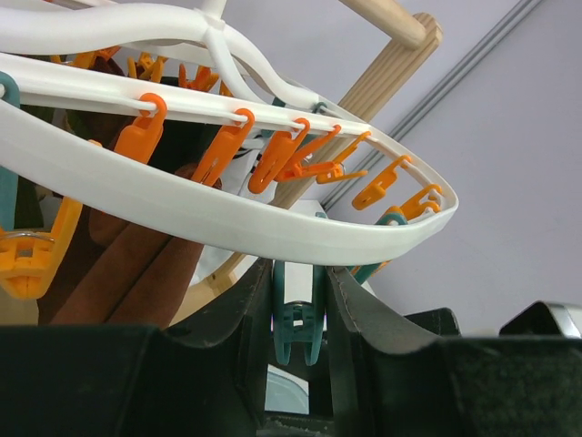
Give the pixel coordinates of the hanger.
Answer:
(227, 228)

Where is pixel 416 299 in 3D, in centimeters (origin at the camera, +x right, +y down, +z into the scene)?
(34.8, 23.3, 102.3)

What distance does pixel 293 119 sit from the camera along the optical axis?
23.3 cm

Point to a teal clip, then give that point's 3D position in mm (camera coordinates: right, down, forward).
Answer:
[297,337], at (1, 45, 135)

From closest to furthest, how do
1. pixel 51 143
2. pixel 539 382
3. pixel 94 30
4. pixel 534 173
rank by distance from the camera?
pixel 539 382, pixel 51 143, pixel 94 30, pixel 534 173

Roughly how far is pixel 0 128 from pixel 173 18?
6.54 inches

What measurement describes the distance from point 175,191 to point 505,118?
0.976 metres

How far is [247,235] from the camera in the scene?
0.324 feet

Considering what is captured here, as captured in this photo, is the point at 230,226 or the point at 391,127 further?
the point at 391,127

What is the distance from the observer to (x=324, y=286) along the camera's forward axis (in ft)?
0.427

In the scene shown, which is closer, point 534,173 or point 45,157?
point 45,157

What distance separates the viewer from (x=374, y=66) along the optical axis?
1.413 ft

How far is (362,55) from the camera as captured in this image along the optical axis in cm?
71.3

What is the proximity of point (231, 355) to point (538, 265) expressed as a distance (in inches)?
37.63

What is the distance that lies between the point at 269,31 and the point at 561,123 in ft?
2.229

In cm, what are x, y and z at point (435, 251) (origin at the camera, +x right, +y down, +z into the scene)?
(38.8, 9.1, 98.5)

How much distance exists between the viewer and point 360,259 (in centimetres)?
11.8

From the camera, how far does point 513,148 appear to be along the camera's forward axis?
33.54 inches

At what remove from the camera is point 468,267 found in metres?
0.925
